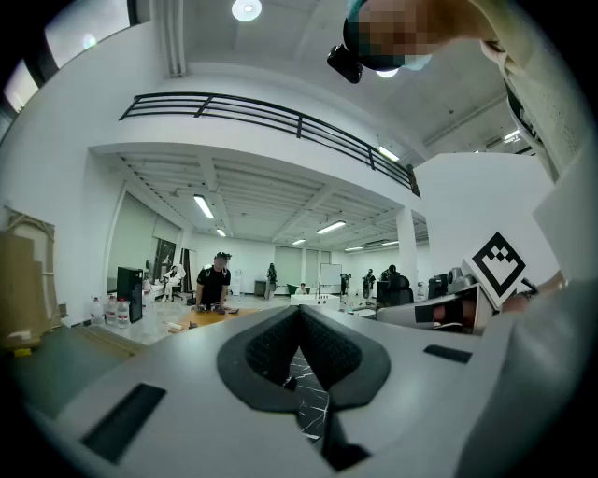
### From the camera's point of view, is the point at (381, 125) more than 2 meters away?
Yes

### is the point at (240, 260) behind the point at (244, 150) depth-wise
Yes

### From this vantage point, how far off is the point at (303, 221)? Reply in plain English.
Around 4.4 meters.

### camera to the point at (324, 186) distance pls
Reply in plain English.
Maybe 2.4 meters.

